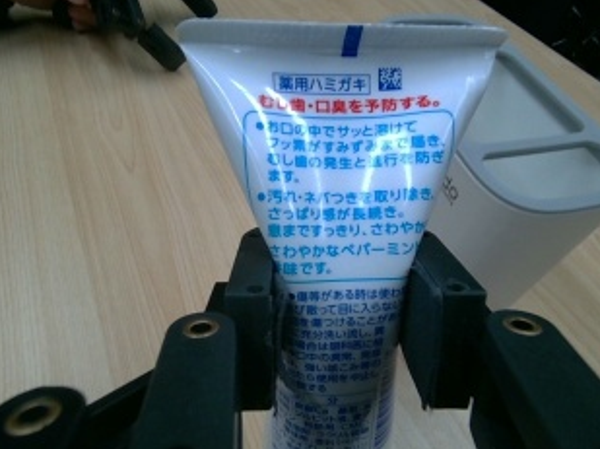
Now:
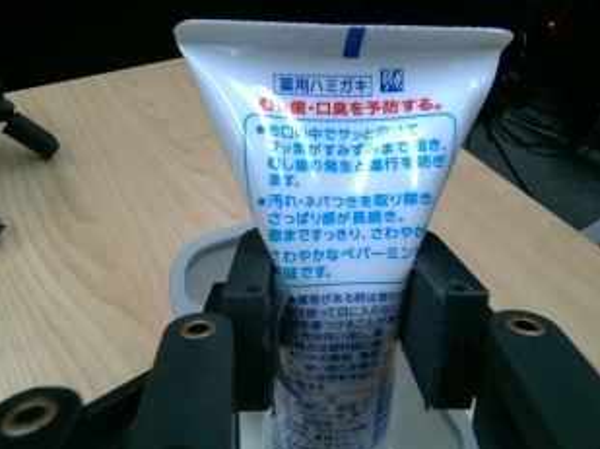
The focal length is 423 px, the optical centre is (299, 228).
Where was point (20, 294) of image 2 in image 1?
[202, 106]
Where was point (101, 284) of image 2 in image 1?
hidden
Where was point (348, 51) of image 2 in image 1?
moved
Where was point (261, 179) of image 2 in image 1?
moved
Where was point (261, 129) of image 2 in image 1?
moved
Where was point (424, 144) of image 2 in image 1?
moved
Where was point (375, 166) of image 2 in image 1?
moved
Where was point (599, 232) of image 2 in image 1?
out of view
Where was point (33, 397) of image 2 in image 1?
on the gripper
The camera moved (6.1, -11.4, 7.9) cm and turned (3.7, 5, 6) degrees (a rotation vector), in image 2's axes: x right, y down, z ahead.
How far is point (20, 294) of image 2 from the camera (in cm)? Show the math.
In image 1: (202, 106)
Lens distortion: small
Without the rotation = (202, 106) rotated by (-3.7, -5, -6) degrees = (153, 145)
Parallax in y = 145 - 294 = -149 px
Pixels from centre = 145 - 228 = -83 px
Depth = (focal length * move down - pixels from centre * move ahead) / parallax = (423 * (-11.4) - (-83) * 7.9) / (-149) = (-4822.2 - (-655.7)) / (-149) = -4166.5 / (-149) = 28.0 cm
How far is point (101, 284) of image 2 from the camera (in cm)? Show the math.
In image 1: hidden, so can't triangulate
Depth ≈ 28.6 cm
